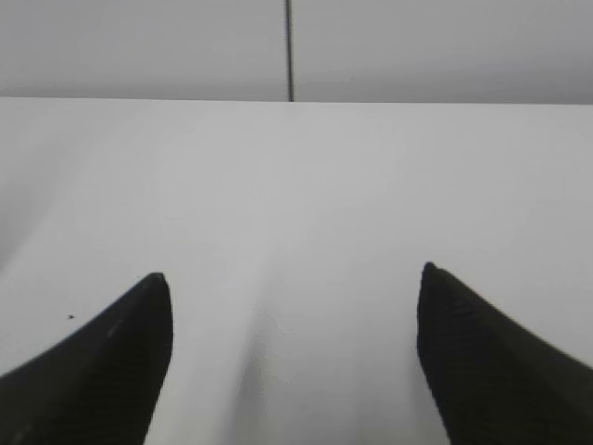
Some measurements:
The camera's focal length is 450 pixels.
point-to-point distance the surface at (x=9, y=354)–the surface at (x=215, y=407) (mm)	103
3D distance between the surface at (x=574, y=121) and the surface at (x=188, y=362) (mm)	294
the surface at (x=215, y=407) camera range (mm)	184
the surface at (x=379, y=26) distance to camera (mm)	340
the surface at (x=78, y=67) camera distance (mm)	388
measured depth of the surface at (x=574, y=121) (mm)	316
